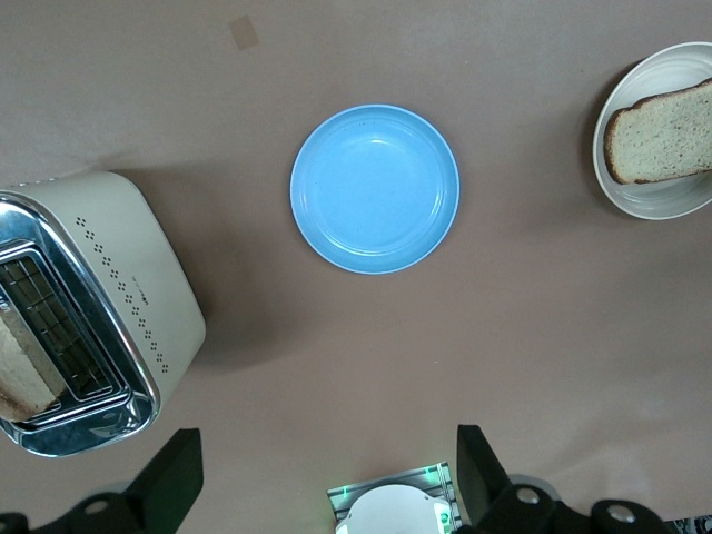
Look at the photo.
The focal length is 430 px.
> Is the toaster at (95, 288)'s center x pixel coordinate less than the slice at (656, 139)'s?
yes
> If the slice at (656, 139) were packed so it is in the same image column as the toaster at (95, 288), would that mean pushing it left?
yes
